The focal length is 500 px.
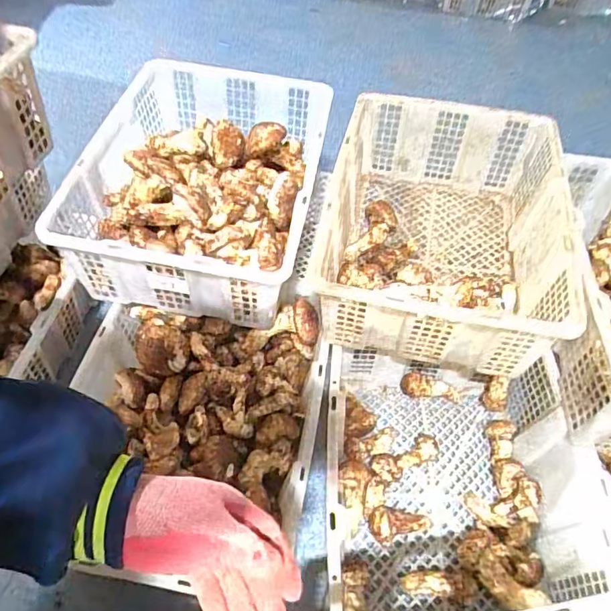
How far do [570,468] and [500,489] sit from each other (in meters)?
0.12

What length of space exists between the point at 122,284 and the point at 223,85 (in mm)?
434

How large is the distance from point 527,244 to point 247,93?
1.876 ft

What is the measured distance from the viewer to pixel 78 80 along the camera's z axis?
1435 mm

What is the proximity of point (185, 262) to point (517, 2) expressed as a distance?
1.80 metres

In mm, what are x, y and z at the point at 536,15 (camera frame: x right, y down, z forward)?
(870, -1089, 1892)

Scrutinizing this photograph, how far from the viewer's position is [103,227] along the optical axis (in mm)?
791

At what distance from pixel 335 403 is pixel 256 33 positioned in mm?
1526

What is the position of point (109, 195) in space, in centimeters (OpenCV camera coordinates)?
(-30.6, -17.2, 78.5)

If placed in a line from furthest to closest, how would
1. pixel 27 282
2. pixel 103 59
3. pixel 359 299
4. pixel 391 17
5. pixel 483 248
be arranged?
pixel 391 17, pixel 103 59, pixel 483 248, pixel 27 282, pixel 359 299

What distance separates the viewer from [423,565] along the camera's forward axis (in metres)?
0.74

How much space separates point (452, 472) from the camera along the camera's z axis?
2.676ft

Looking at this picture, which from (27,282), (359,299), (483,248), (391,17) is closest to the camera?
(359,299)

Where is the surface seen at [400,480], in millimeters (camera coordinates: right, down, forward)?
(147, 270, 779)

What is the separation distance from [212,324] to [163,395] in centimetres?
13.7

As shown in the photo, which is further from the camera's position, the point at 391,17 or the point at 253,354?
the point at 391,17

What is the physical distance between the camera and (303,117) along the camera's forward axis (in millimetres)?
956

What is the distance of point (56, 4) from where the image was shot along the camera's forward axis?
62.51 inches

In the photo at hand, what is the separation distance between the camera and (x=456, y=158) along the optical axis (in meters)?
0.96

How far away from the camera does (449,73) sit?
5.833 feet

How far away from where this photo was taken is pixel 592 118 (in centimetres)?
162.3

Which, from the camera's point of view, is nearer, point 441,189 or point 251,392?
point 251,392
